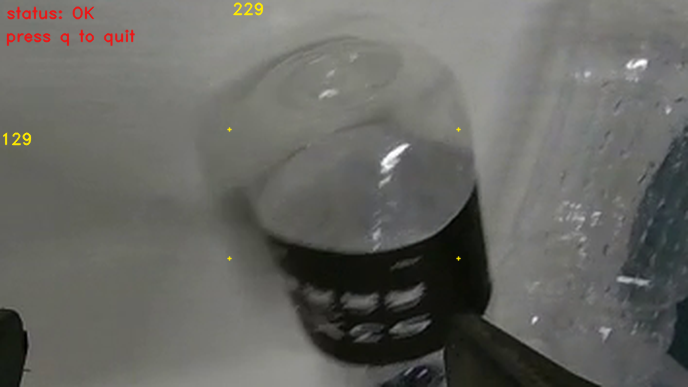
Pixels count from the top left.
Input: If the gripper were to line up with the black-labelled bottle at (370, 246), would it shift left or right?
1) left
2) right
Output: 2
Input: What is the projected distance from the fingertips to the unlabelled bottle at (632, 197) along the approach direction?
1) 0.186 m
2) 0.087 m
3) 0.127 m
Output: 3
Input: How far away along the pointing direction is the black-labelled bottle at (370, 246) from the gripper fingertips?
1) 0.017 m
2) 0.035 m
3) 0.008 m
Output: 2
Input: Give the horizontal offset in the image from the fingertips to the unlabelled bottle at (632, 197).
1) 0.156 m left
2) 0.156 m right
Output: 2
